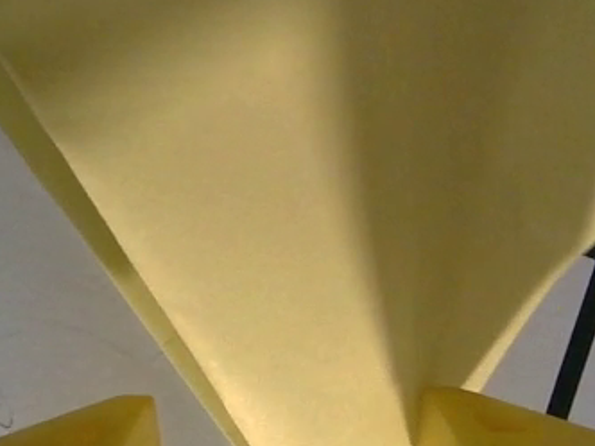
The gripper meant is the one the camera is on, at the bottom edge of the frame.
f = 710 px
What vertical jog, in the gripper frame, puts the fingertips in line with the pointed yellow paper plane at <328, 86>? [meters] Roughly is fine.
up 0.04 m
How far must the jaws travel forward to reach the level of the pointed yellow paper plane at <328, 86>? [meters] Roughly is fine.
0.03 m
